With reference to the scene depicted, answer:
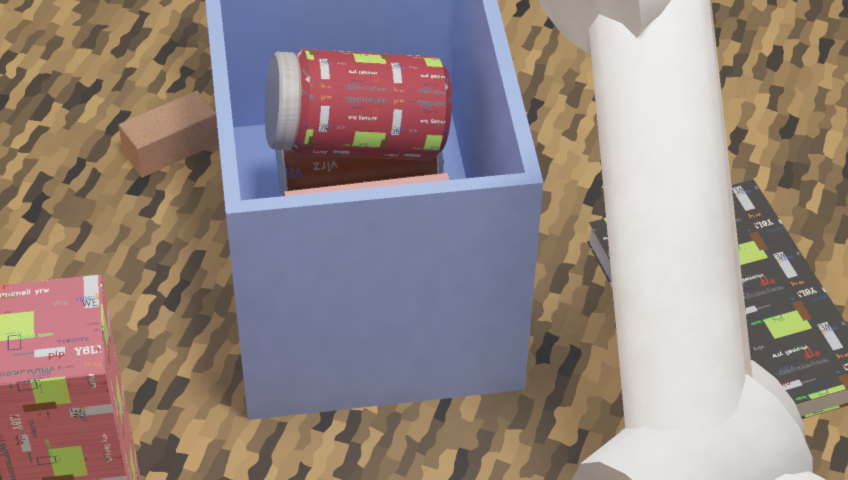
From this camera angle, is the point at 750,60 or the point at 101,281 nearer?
the point at 101,281

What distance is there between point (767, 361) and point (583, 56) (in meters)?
0.36

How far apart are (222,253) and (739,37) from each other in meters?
0.49

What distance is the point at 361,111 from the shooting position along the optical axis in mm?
1241

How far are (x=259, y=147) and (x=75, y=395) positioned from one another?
17.43 inches

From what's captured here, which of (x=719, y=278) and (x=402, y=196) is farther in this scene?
(x=402, y=196)

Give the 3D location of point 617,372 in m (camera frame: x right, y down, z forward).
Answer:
(0.141, 0.097, 1.310)

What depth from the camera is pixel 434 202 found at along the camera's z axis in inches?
44.58

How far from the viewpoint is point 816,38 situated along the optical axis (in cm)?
154.8

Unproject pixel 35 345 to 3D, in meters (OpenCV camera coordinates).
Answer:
(-0.227, 0.062, 1.047)

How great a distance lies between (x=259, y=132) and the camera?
146.2 centimetres

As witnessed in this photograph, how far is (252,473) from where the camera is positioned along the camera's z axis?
1.25 meters

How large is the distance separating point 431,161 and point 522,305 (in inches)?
6.22

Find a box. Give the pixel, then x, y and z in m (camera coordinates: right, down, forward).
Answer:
(169, 133), at (-0.201, -0.084, 1.417)

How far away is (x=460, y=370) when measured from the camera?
50.00 inches

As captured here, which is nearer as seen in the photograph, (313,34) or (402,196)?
(402,196)

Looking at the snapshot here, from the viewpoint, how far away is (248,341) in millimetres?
1211

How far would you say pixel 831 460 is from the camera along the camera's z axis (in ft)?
4.14
